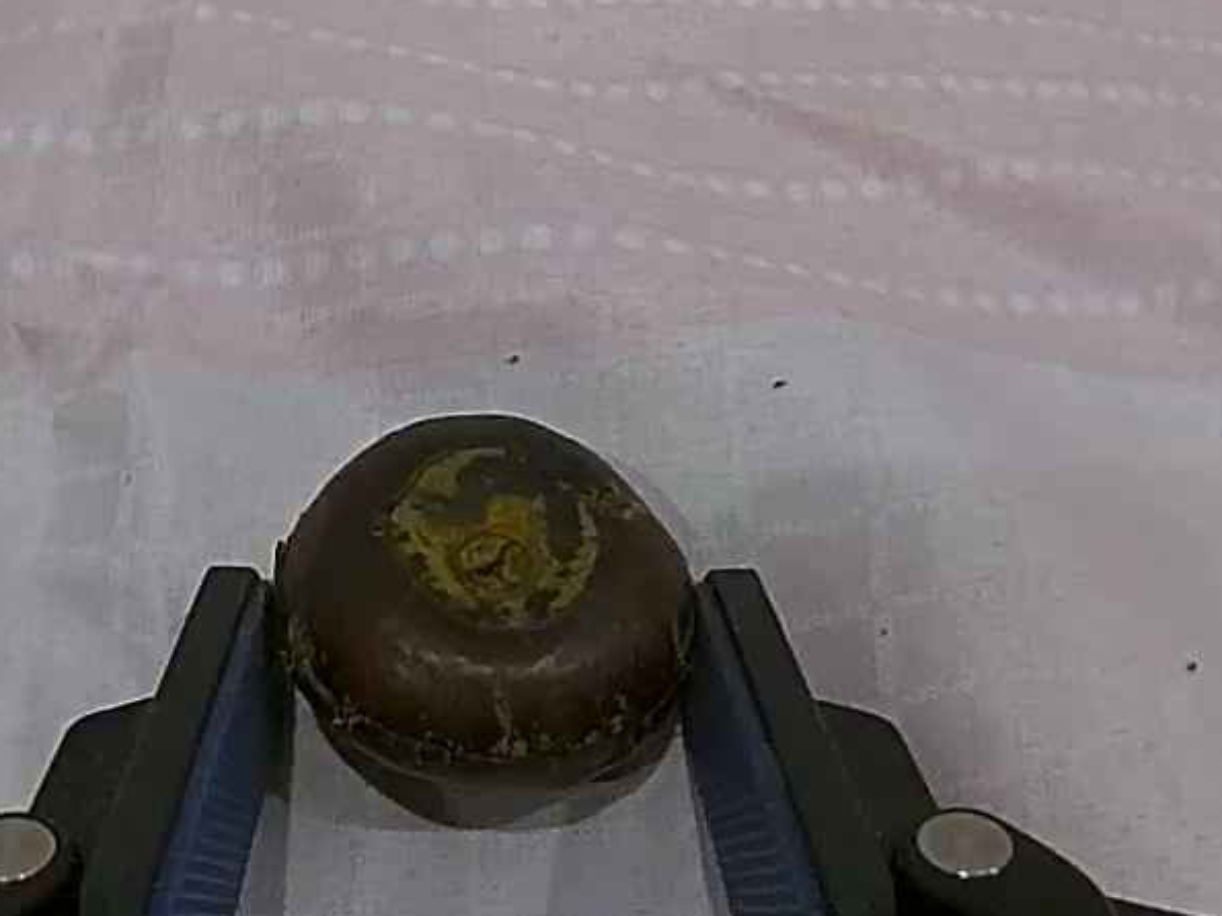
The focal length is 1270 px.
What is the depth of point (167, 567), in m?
0.124
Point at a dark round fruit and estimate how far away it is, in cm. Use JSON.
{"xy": [485, 613], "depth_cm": 10.4}
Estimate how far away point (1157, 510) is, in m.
0.129
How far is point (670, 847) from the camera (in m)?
0.107
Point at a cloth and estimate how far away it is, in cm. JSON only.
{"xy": [1171, 159], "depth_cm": 16.6}
